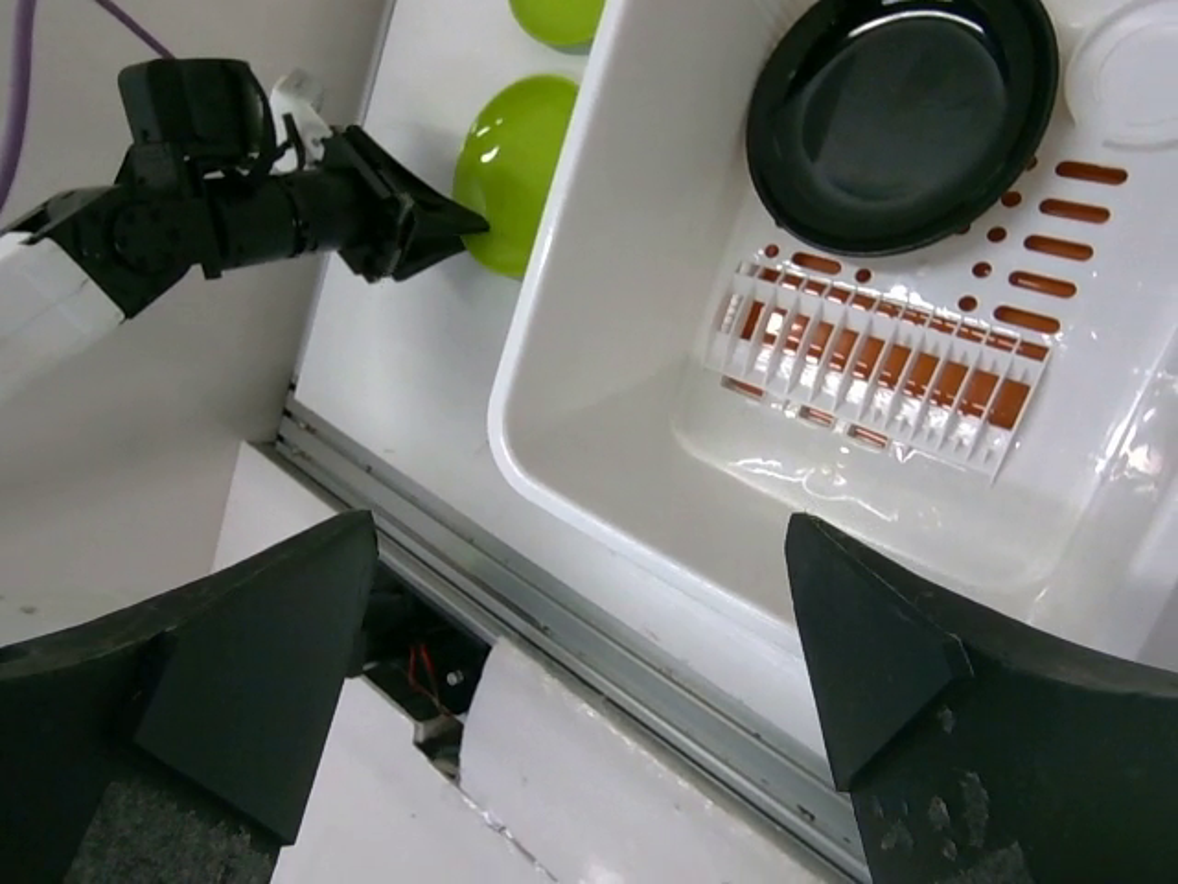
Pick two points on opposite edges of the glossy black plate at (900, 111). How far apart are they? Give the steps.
Physical size ≈ 14.9 cm
Edges: (746, 128), (1044, 128)
Size in pixels = 1044 - 746 = 298 px
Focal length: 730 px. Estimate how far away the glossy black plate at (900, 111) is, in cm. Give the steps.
Depth = focal length * physical size / size in pixels = 730 * 14.9 / 298 = 36.5 cm
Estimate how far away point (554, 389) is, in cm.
38.0
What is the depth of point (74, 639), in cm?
8.1
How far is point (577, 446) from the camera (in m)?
0.384
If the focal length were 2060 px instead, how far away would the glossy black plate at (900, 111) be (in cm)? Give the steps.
Depth = focal length * physical size / size in pixels = 2060 * 14.9 / 298 = 103.0 cm
